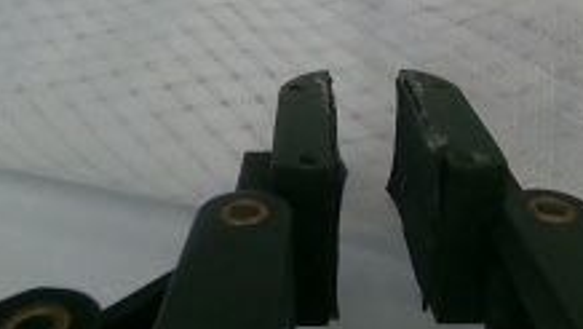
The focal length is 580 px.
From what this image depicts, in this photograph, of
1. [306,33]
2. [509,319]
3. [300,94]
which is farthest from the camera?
[306,33]

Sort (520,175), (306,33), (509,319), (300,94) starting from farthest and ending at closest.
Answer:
(306,33) > (520,175) > (300,94) > (509,319)

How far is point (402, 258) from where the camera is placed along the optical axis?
0.121 meters

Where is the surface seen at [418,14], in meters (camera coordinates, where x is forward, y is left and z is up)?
(0.135, -0.031, 0.036)

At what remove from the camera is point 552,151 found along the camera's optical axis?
12.0 centimetres

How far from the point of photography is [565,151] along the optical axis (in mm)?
119

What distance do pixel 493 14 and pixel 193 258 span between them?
0.098 metres

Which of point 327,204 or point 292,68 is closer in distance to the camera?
point 327,204

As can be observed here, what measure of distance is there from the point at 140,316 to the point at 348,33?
3.53 inches

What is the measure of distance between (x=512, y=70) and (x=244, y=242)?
8.5cm

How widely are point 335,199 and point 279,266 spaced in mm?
16

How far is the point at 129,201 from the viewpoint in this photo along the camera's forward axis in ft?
0.453

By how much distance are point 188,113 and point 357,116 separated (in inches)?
1.65

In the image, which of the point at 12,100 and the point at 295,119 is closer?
the point at 295,119

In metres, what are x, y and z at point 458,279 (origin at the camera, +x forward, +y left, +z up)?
(0.079, -0.023, -0.015)

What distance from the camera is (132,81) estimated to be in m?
0.147

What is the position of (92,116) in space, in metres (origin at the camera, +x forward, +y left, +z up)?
(0.147, 0.049, 0.012)

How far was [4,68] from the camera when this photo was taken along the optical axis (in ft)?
0.514

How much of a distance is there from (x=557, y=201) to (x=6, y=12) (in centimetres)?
15.1

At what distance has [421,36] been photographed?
13.3 centimetres

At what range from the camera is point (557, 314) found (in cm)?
5.8

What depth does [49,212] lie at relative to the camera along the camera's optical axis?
0.466 feet

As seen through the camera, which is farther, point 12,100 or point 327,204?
point 12,100
